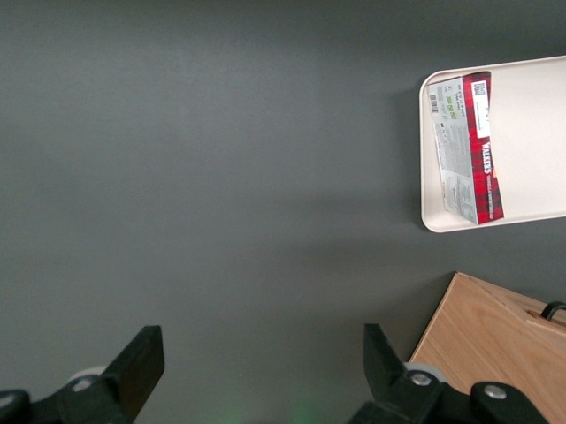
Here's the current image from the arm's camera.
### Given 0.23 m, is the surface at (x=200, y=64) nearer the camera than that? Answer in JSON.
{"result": false}

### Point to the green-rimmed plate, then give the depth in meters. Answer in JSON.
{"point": null, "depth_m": null}

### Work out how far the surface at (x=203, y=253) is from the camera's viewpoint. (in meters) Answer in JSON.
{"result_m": 0.600}

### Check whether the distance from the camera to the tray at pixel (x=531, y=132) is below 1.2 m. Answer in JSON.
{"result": true}

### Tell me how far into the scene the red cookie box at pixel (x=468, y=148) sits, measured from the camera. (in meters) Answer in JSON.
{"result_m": 0.476}

